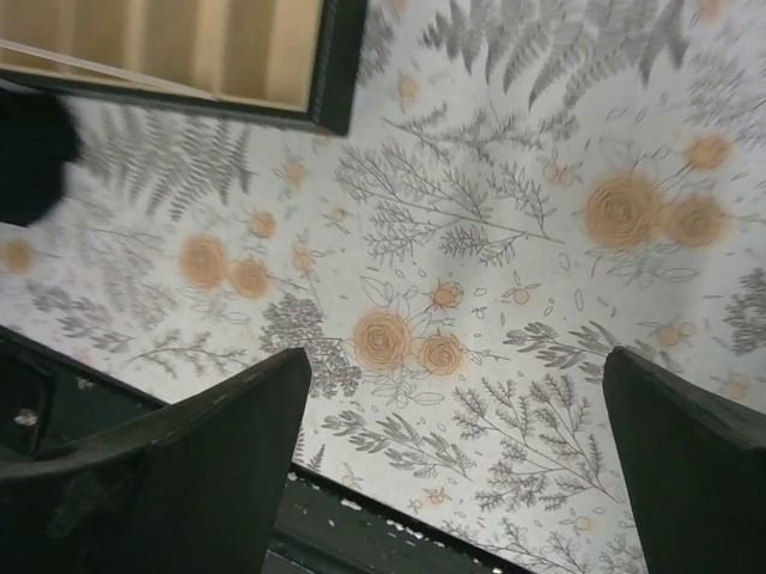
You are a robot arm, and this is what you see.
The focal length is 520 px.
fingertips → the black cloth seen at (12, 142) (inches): 15.6
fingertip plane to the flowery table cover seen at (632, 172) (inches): 6.5
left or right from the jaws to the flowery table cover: right
